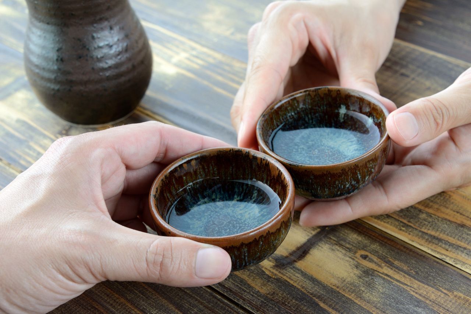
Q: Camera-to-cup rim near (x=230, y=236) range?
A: 0.302 meters.
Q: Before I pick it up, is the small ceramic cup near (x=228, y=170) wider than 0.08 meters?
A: No.
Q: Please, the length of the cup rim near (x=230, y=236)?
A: 0.060 meters.
